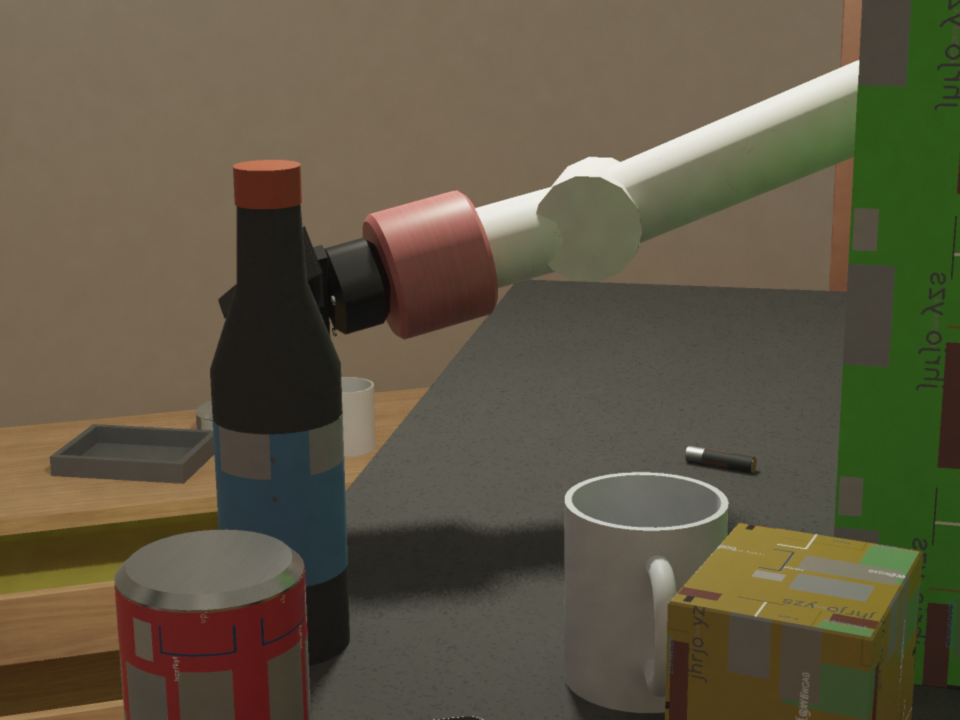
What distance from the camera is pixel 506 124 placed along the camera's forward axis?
3.64 m

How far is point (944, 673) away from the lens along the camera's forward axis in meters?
0.74

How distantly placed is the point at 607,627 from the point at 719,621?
20.5 cm

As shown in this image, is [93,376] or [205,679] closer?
[205,679]

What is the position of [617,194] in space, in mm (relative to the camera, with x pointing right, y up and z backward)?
(74, 89, -886)

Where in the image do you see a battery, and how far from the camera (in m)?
(721, 459), 1.020 m

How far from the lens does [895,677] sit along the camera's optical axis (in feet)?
1.76

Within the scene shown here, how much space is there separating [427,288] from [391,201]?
2.77m

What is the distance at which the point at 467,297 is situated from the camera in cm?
88.0

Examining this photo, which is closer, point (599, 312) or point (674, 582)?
point (674, 582)

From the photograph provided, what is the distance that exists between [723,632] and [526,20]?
319.0 centimetres

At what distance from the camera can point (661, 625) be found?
2.205 ft

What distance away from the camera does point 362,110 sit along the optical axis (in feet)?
11.62

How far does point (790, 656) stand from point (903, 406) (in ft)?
0.77

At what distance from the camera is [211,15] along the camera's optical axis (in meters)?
3.40

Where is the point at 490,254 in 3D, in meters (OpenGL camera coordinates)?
(0.006, 0.056, -0.877)

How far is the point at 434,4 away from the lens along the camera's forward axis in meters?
3.53

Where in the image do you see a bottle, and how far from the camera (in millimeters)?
[282, 402], 730 millimeters

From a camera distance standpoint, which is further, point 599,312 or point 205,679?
point 599,312
